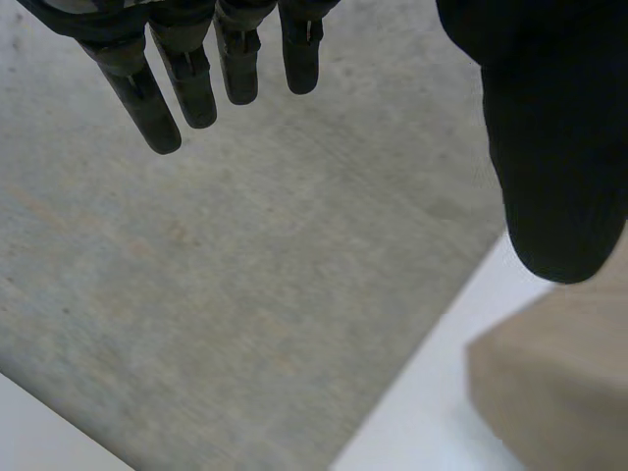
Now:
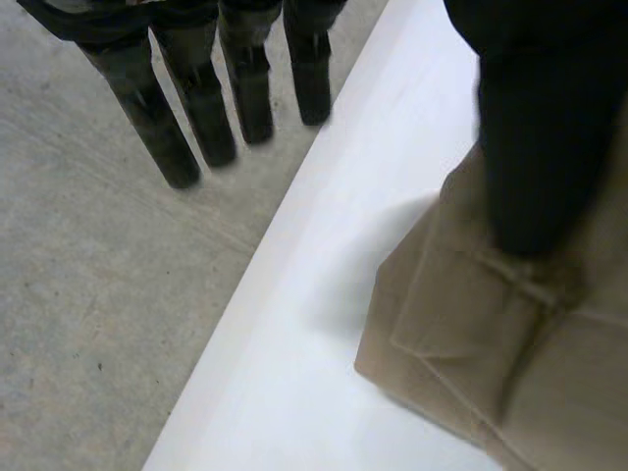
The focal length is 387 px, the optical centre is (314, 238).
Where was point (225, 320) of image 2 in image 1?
[451, 318]
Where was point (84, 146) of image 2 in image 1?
[362, 164]
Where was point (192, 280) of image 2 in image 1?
[426, 279]
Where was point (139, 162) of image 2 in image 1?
[399, 178]
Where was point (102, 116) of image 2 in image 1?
[377, 140]
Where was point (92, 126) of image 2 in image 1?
[369, 148]
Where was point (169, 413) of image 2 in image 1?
[394, 379]
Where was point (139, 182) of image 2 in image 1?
[397, 195]
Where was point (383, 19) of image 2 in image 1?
out of view
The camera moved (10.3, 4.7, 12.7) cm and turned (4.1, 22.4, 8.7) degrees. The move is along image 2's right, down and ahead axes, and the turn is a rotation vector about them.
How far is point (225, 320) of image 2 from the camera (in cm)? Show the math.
Match in image 1: (451, 318)
Lens distortion: small
Without the rotation = (451, 318) rotated by (-4.1, -22.4, -8.7) degrees = (308, 332)
Disparity in x = 308 - 225 = 83 px
Pixels from centre = 308 - 314 = -6 px
Depth = (focal length · move right - pixels from centre · move ahead) / disparity = (387 · 10.3 - (-6) · 12.7) / 83 = (3986.1 - (-76.2)) / 83 = 4062.3 / 83 = 48.9 cm
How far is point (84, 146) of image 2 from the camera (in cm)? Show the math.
Match in image 1: (362, 164)
Lens distortion: small
Without the rotation = (362, 164) rotated by (-4.1, -22.4, -8.7) degrees = (199, 196)
Disparity in x = 199 - 84 = 115 px
Pixels from centre = 199 - 314 = -115 px
Depth = (focal length · move right - pixels from centre · move ahead) / disparity = (387 · 10.3 - (-115) · 12.7) / 115 = (3986.1 - (-1460.5)) / 115 = 5446.6 / 115 = 47.4 cm
